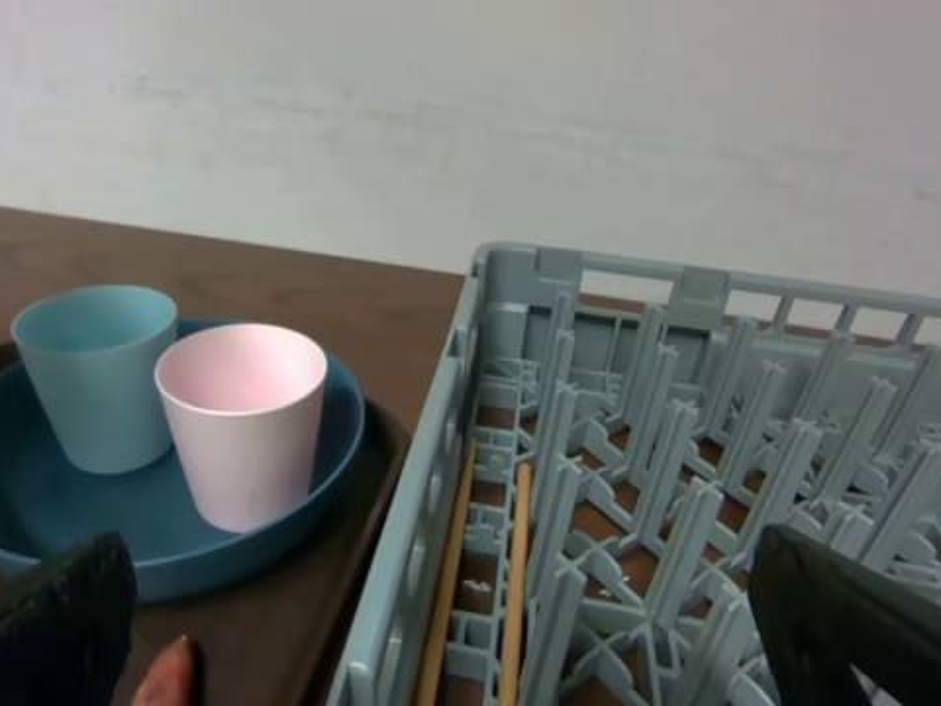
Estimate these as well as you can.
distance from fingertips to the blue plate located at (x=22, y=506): 29.6 cm
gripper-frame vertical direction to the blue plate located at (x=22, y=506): down
